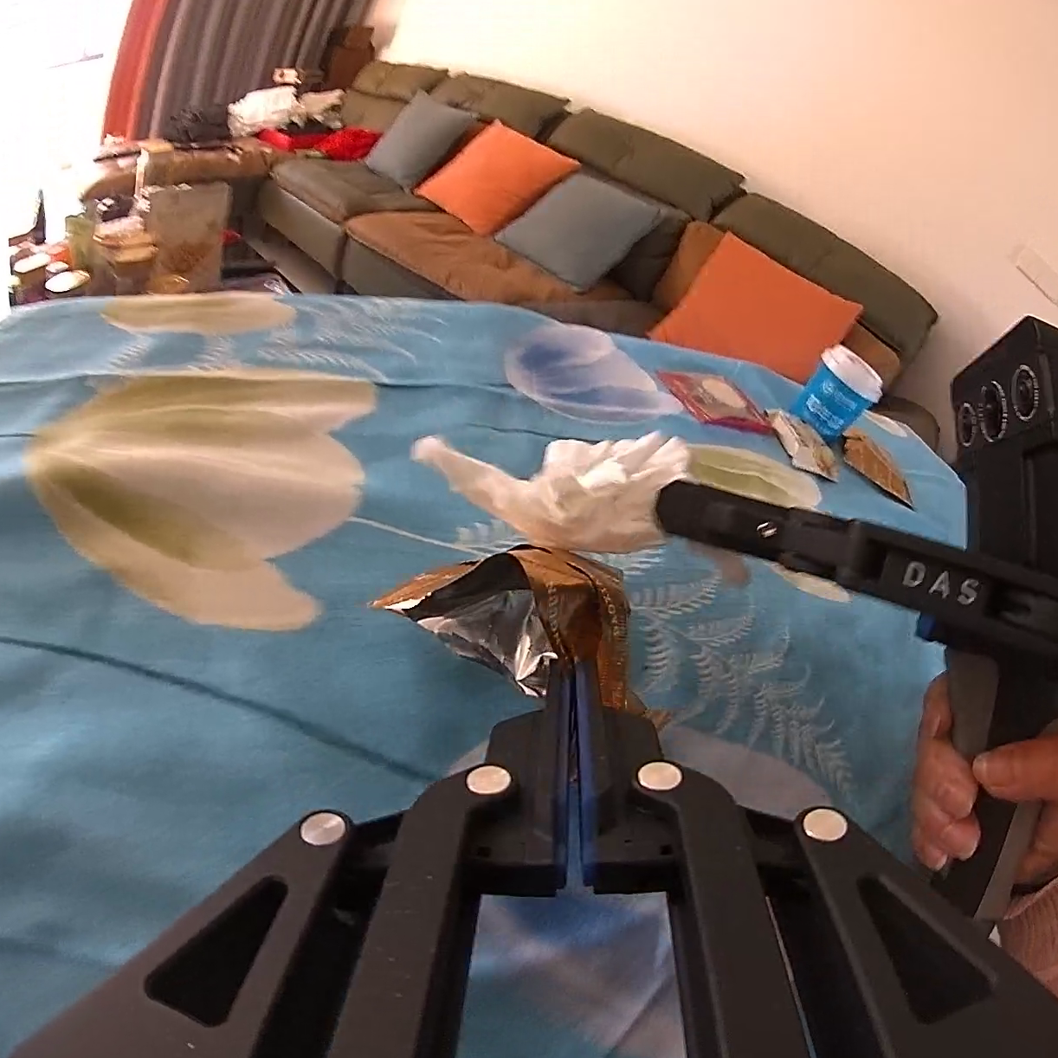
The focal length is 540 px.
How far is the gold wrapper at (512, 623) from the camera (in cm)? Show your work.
Physical size ≈ 3.1 cm
Opposite edges: (504, 675), (525, 546)
Size in the image = sqrt((525 - 504)^2 + (675 - 546)^2) = 131 px
Depth = focal length * physical size / size in the image = 540 * 3.1 / 131 = 12.8 cm
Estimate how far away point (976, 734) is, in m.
0.121
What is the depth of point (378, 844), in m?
0.065
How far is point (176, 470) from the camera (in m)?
0.157
